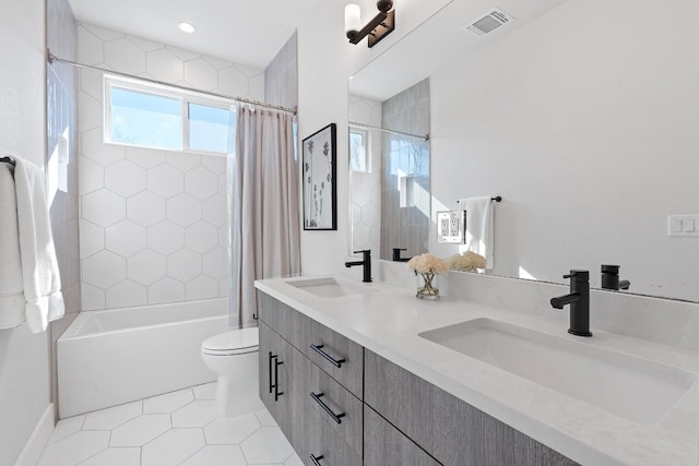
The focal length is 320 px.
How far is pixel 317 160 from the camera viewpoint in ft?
7.35

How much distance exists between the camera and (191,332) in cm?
224

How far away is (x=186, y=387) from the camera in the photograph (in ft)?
7.23

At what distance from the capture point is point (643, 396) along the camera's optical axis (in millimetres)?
644

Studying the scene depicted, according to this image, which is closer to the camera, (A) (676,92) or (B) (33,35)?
(A) (676,92)

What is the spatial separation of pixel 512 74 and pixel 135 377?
263cm

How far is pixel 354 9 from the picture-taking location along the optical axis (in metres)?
1.68

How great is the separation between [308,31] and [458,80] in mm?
1541

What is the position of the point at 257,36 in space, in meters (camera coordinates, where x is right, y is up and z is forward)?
(-0.76, 1.61, 2.60)

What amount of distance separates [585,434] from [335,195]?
175cm

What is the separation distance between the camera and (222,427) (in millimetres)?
1792

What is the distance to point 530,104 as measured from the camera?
1016mm

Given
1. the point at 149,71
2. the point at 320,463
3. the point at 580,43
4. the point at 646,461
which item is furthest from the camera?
the point at 149,71

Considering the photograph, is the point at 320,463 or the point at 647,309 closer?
the point at 647,309

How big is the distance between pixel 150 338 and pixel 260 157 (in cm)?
146

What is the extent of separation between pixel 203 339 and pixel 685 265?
249 cm

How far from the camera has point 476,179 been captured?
47.0 inches

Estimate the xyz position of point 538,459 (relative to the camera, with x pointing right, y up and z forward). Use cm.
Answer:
(28, -34, 47)

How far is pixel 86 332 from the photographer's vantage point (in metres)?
2.21

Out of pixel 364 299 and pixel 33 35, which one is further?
pixel 33 35

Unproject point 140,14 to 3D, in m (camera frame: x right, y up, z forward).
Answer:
(-1.54, 1.61, 2.34)

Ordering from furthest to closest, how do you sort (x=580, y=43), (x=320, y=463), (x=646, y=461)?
(x=320, y=463) → (x=580, y=43) → (x=646, y=461)

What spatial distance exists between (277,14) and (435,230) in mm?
2068
